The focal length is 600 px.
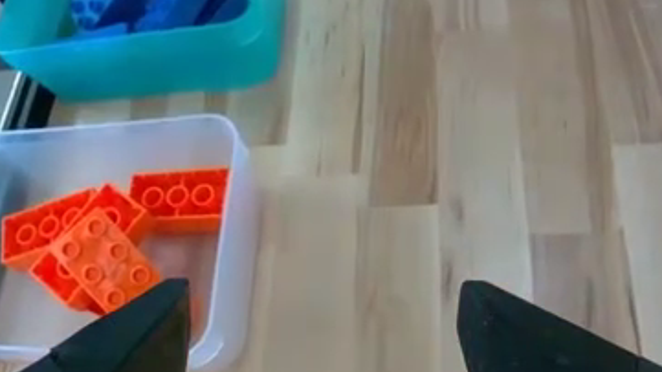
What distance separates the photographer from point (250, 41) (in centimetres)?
34.8

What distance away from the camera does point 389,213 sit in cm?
32.7

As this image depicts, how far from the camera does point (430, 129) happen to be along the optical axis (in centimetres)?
34.6

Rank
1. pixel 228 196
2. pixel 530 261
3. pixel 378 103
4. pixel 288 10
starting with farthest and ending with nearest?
pixel 288 10 → pixel 378 103 → pixel 530 261 → pixel 228 196

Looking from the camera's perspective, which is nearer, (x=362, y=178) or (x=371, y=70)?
(x=362, y=178)

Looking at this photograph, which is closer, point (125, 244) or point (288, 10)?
point (125, 244)

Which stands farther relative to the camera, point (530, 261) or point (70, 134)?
point (70, 134)

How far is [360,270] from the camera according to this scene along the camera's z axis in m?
0.315

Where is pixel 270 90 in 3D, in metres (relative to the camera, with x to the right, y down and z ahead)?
(-0.040, -0.061, 0.384)

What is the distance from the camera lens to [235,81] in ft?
1.260

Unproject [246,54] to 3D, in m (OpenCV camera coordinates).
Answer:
(-0.051, -0.079, 0.357)

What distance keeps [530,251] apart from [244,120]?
18.7 centimetres

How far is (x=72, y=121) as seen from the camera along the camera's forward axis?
408mm

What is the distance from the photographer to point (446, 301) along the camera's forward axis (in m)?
0.299

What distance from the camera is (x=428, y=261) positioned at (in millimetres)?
310

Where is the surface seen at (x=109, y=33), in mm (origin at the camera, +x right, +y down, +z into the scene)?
(-148, -101, 387)

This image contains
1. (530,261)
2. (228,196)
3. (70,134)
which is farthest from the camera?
(70,134)

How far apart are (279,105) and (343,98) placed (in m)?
0.041

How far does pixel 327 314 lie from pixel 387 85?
0.145 meters

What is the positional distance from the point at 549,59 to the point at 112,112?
280 millimetres

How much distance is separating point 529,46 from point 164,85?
0.744 feet

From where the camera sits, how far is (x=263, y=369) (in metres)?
0.301

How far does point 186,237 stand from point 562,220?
0.664 ft
